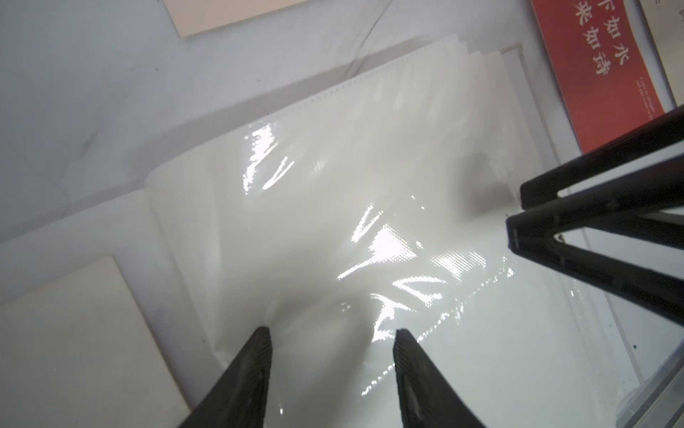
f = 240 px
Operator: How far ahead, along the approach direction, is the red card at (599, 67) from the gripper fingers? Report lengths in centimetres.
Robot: About 14.1 centimetres
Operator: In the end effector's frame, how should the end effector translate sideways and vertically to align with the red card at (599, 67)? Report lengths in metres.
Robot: 0.195 metres right, 0.095 metres up
